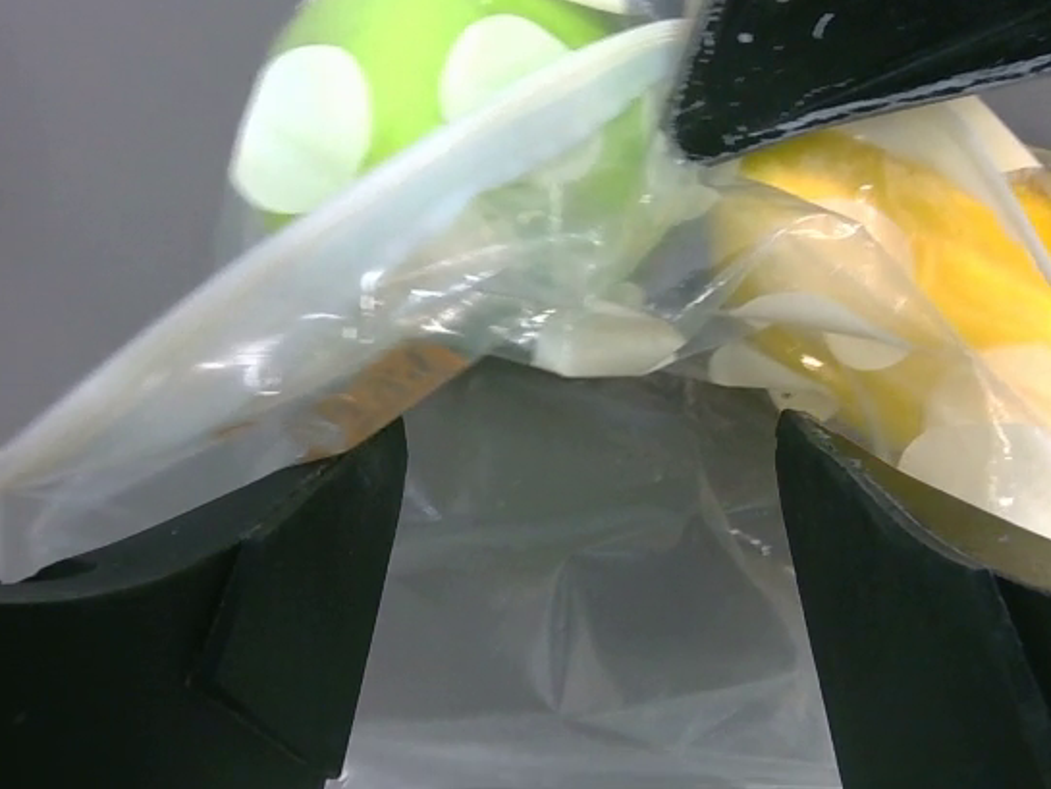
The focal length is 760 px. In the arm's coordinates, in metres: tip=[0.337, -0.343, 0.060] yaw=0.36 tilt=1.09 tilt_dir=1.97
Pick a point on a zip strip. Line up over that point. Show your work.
Zip strip: at (342, 257)
Going straight down, the gripper lands at: (600, 446)
Offset right in the picture ≈ -0.036 m
Offset up in the picture ≈ 0.024 m
Picture right, in the arm's axes = (cos(yaw), sin(yaw)) = (cos(0.36), sin(0.36)) = (0.936, 0.352)
Picture up, in the arm's axes = (-sin(yaw), cos(yaw)) = (-0.352, 0.936)
Move = offset right · picture right + offset up · picture up = -0.036 · (0.936, 0.352) + 0.024 · (-0.352, 0.936) = (-0.042, 0.010) m
New position = tip + move = (0.337, -0.343) + (-0.042, 0.010) = (0.295, -0.333) m
Length of the move = √((-0.042)² + 0.010²) = 0.043 m
Lined up before moving (within 0.02 m)? 0.043 ≥ 0.02, so no
